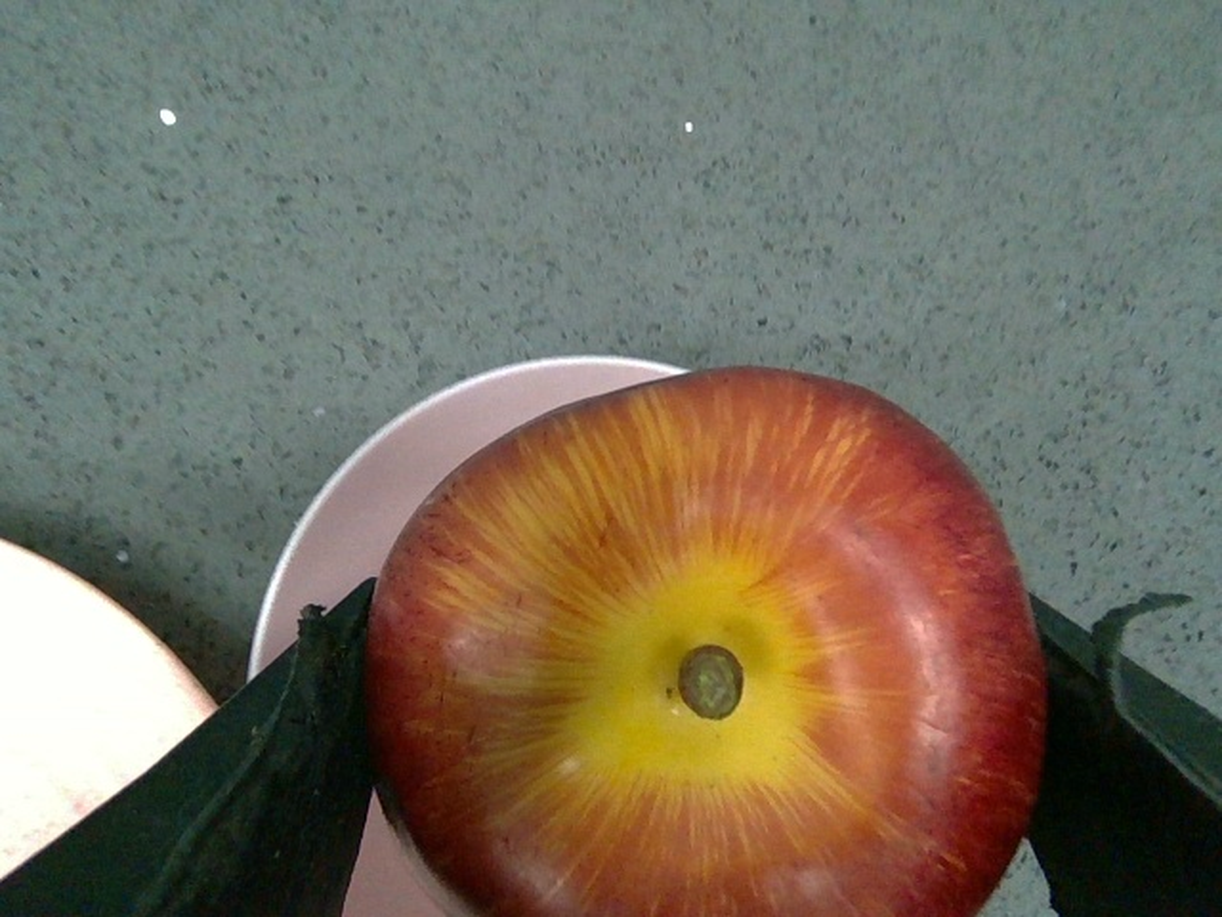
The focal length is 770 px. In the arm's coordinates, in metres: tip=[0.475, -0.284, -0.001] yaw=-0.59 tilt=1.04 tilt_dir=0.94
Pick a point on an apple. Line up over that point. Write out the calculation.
Apple: at (701, 658)
Going straight down, the gripper lands at: (686, 608)
Offset right in the picture ≈ -0.004 m
Offset up in the picture ≈ -0.014 m
Picture right, in the arm's axes = (cos(yaw), sin(yaw)) = (cos(-0.59), sin(-0.59)) = (0.831, -0.556)
Picture up, in the arm's axes = (-sin(yaw), cos(yaw)) = (0.556, 0.831)
Move = offset right × picture right + offset up × picture up = -0.004 × (0.831, -0.556) + (-0.014) × (0.556, 0.831) = (-0.011, -0.009) m
New position = tip + move = (0.475, -0.284) + (-0.011, -0.009) = (0.464, -0.293) m
Length of the move = √((-0.011)² + (-0.009)²) = 0.014 m
Lined up before moving (within 0.02 m)? 0.014 < 0.02, so yes
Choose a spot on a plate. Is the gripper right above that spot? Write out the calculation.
Plate: at (346, 533)
Going straight down, the gripper lands at: (686, 608)
Offset right in the picture ≈ -0.056 m
Offset up in the picture ≈ 0.024 m
Picture right, in the arm's axes = (cos(yaw), sin(yaw)) = (cos(-0.59), sin(-0.59)) = (0.831, -0.556)
Picture up, in the arm's axes = (-sin(yaw), cos(yaw)) = (0.556, 0.831)
Move = offset right × picture right + offset up × picture up = -0.056 × (0.831, -0.556) + 0.024 × (0.556, 0.831) = (-0.033, 0.051) m
New position = tip + move = (0.475, -0.284) + (-0.033, 0.051) = (0.442, -0.233) m
Length of the move = √((-0.033)² + 0.051²) = 0.061 m
Lined up (within 0.02 m)? 0.061 ≥ 0.02, so no
